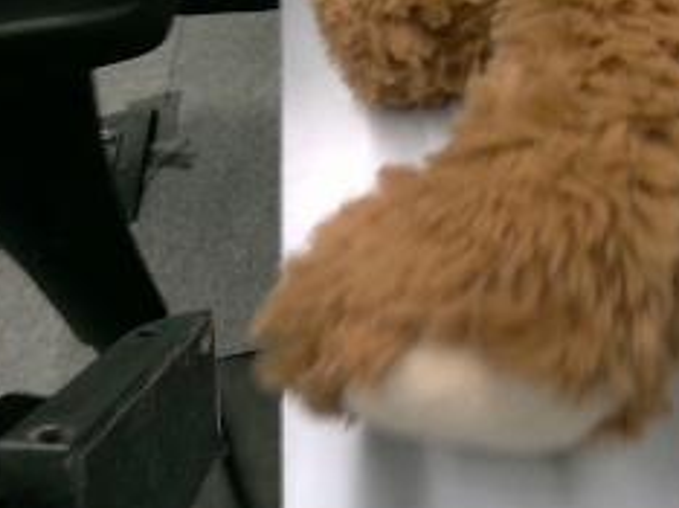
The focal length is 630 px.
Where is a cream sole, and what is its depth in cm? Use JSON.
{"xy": [474, 396], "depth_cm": 10.5}
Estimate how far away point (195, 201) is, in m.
1.15
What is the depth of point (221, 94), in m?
1.30
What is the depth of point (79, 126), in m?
0.28
